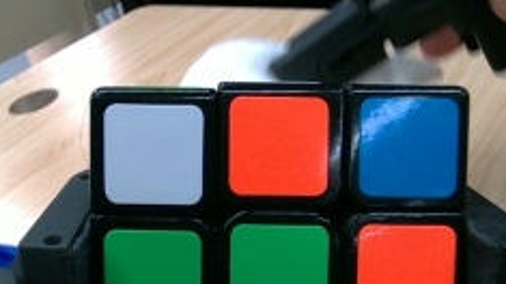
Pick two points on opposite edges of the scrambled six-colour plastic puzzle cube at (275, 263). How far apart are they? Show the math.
Physical span ≈ 6.2 cm
Edges: (93, 263), (464, 263)
Apparent span = 464 − 93 = 371 px
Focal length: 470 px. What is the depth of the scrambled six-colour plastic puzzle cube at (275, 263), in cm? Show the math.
Depth = focal length × physical span / apparent span = 470 × 6.2 / 371 = 7.9 cm
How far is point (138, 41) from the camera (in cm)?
52.1
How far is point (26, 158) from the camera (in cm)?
36.1
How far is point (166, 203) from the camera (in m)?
0.078
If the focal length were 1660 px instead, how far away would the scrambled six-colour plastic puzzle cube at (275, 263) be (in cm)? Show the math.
Depth = focal length × physical span / apparent span = 1660 × 6.2 / 371 = 27.7 cm
